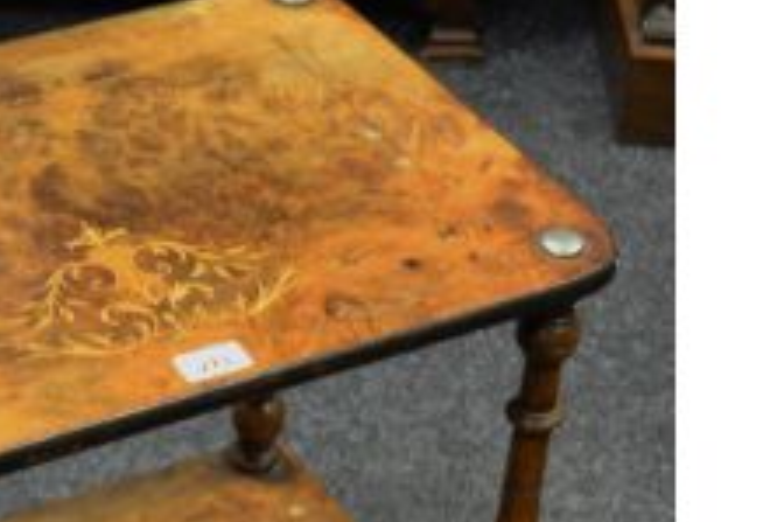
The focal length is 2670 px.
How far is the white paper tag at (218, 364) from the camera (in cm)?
182.6
